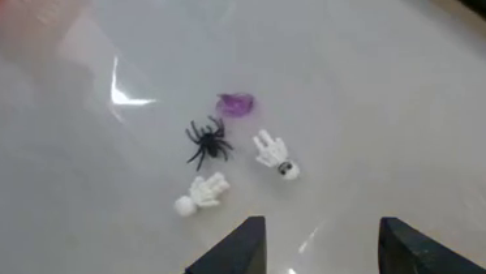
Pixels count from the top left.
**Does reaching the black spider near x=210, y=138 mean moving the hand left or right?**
left

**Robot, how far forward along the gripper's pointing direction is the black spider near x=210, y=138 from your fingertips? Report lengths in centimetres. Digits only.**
16.0

